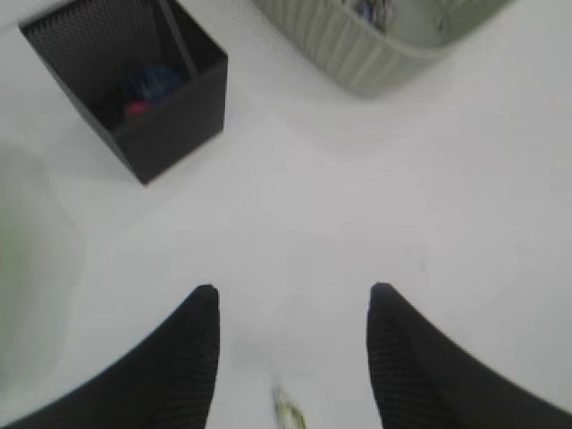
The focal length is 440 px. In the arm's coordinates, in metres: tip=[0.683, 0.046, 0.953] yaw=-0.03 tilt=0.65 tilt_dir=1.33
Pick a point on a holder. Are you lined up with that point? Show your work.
Holder: pixel (135, 85)
Going straight down, the gripper lands at: (247, 317)
Gap right in the picture ≈ -0.079 m
Gap up in the picture ≈ 0.142 m
Picture right, in the arm's axes = (cos(yaw), sin(yaw)) = (cos(-0.03), sin(-0.03)) = (1.000, -0.030)
Picture up, in the arm's axes = (-sin(yaw), cos(yaw)) = (0.030, 1.000)
Move = gap right × picture right + gap up × picture up = -0.079 × (1.000, -0.030) + 0.142 × (0.030, 1.000) = (-0.075, 0.144) m
New position = tip + move = (0.683, 0.046) + (-0.075, 0.144) = (0.608, 0.190) m
Length of the move = √((-0.075)² + 0.144²) = 0.162 m
Lined up (within 0.02 m)? 0.162 ≥ 0.02, so no
